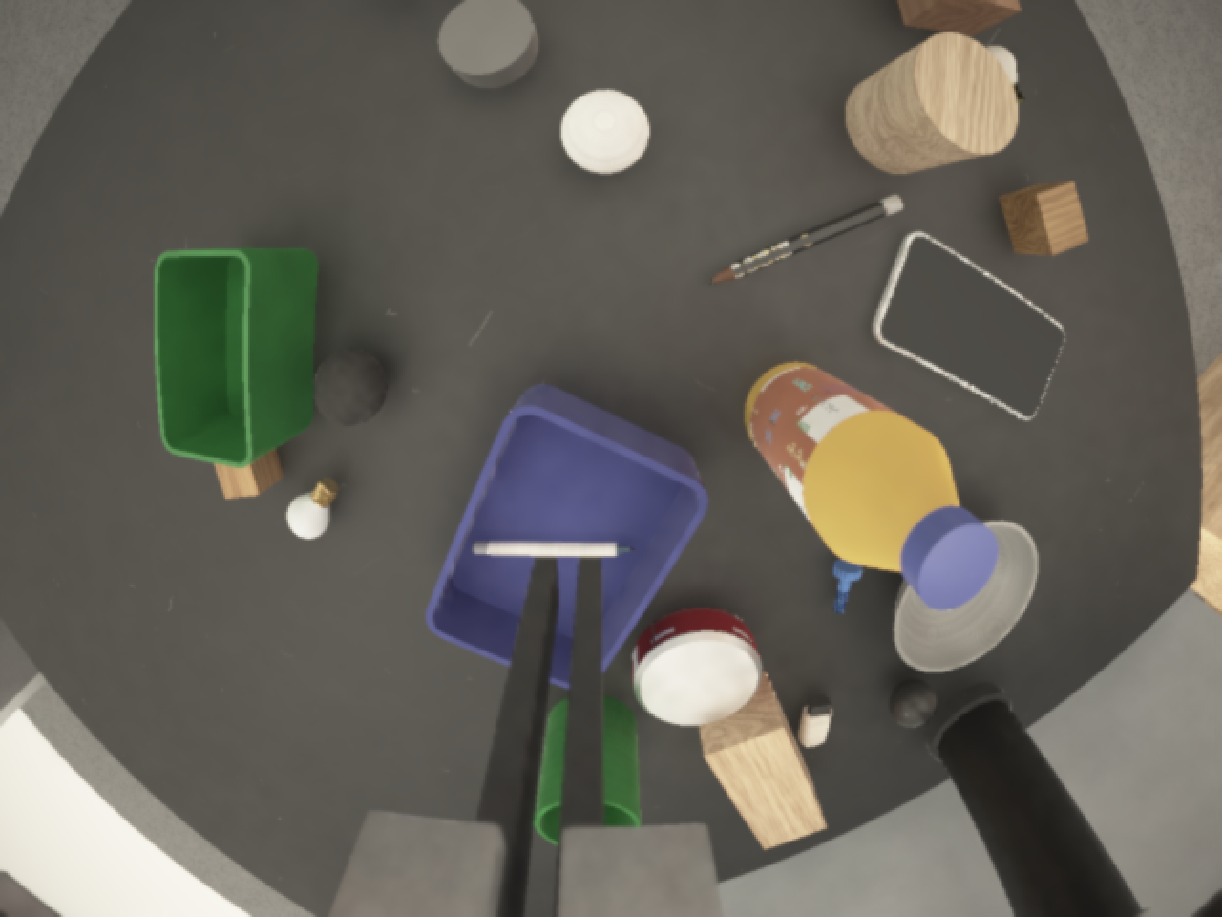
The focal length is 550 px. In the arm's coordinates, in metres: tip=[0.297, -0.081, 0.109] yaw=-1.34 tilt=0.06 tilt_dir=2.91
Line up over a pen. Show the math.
Pen: at (548, 549)
Going straight down, the gripper lands at: (596, 393)
Error right in the picture ≈ -0.030 m
Error up in the picture ≈ -0.092 m
Picture right, in the arm's axes = (cos(yaw), sin(yaw)) = (cos(-1.34), sin(-1.34)) = (0.229, -0.973)
Picture up, in the arm's axes = (-sin(yaw), cos(yaw)) = (0.973, 0.229)
Move = error right * picture right + error up * picture up = -0.030 * (0.229, -0.973) + (-0.092) * (0.973, 0.229) = (-0.096, 0.008) m
Goal = tip + move = (0.297, -0.081) + (-0.096, 0.008) = (0.201, -0.073) m
Distance to move = sqrt((-0.096)^2 + 0.008^2) = 0.096 m
Lined up to begin with (within 0.02 m)? 0.096 >= 0.02, so no
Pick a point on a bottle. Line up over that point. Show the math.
Bottle: at (869, 482)
Going straight down, the gripper lands at: (596, 393)
Error right in the picture ≈ 0.096 m
Error up in the picture ≈ 0.002 m
Picture right, in the arm's axes = (cos(yaw), sin(yaw)) = (cos(-1.34), sin(-1.34)) = (0.229, -0.973)
Picture up, in the arm's axes = (-sin(yaw), cos(yaw)) = (0.973, 0.229)
Move = error right * picture right + error up * picture up = 0.096 * (0.229, -0.973) + 0.002 * (0.973, 0.229) = (0.024, -0.093) m
Goal = tip + move = (0.297, -0.081) + (0.024, -0.093) = (0.321, -0.174) m
Distance to move = sqrt(0.024^2 + (-0.093)^2) = 0.096 m
Lined up to begin with (within 0.02 m)? 0.096 >= 0.02, so no
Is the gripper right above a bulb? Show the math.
Bulb: at (312, 509)
Going straight down, the gripper lands at: (596, 393)
Error right in the picture ≈ -0.177 m
Error up in the picture ≈ -0.062 m
Picture right, in the arm's axes = (cos(yaw), sin(yaw)) = (cos(-1.34), sin(-1.34)) = (0.229, -0.973)
Picture up, in the arm's axes = (-sin(yaw), cos(yaw)) = (0.973, 0.229)
Move = error right * picture right + error up * picture up = -0.177 * (0.229, -0.973) + (-0.062) * (0.973, 0.229) = (-0.101, 0.158) m
Goal = tip + move = (0.297, -0.081) + (-0.101, 0.158) = (0.196, 0.077) m
Distance to move = sqrt((-0.101)^2 + 0.158^2) = 0.188 m
Lined up (within 0.02 m)? 0.188 >= 0.02, so no
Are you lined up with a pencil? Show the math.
Pencil: at (808, 239)
Going straight down, the gripper lands at: (596, 393)
Error right in the picture ≈ 0.114 m
Error up in the picture ≈ 0.088 m
Picture right, in the arm's axes = (cos(yaw), sin(yaw)) = (cos(-1.34), sin(-1.34)) = (0.229, -0.973)
Picture up, in the arm's axes = (-sin(yaw), cos(yaw)) = (0.973, 0.229)
Move = error right * picture right + error up * picture up = 0.114 * (0.229, -0.973) + 0.088 * (0.973, 0.229) = (0.112, -0.091) m
Goal = tip + move = (0.297, -0.081) + (0.112, -0.091) = (0.409, -0.172) m
Distance to move = sqrt(0.112^2 + (-0.091)^2) = 0.144 m
Lined up (within 0.02 m)? 0.144 >= 0.02, so no
